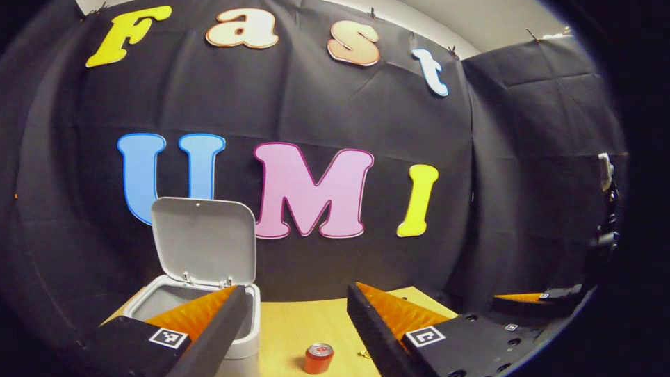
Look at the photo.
(1) Tell which is farther away: the surface at (374, 315) or the surface at (407, 79).
Solution: surface at (407, 79)
(2) Tell which is farther away: the surface at (461, 170) or the surface at (369, 327).
Solution: surface at (461, 170)
(3) Tell which is farther away: the surface at (449, 284) or the surface at (439, 77).
Solution: surface at (449, 284)
(4) In three-dimensional space, how far apart are the surface at (369, 327) and the surface at (233, 151) (centimetres)?
Solution: 57.1
